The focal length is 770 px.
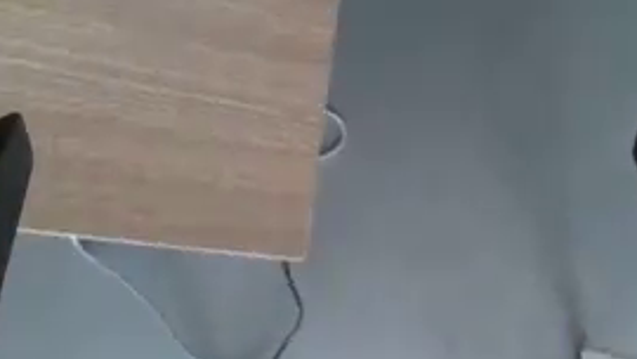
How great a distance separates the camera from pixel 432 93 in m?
1.250

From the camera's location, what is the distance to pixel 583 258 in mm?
1412

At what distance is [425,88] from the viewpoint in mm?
1243

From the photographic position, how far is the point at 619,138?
1415 millimetres

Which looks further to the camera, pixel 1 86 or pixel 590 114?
pixel 590 114

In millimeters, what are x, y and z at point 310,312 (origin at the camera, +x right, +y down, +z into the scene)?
(-14, 207, 1202)

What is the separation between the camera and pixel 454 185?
1.287 metres

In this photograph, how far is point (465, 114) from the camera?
1280 millimetres

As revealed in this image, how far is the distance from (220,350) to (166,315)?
10.4cm

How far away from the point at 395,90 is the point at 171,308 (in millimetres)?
480

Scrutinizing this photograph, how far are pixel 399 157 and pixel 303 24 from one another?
83.0 centimetres

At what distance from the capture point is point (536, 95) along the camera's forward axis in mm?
1332

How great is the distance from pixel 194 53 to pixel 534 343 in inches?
45.15

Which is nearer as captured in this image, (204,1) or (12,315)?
(204,1)

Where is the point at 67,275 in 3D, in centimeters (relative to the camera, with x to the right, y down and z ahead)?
(-34.5, 13.1, 103.7)

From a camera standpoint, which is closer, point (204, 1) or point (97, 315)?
point (204, 1)

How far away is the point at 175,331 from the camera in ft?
3.647

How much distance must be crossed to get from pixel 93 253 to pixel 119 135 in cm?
70.4

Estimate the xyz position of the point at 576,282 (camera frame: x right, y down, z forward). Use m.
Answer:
(0.462, 0.184, 1.411)

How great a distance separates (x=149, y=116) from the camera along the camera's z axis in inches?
15.21

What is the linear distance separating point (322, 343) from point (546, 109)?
1.816ft
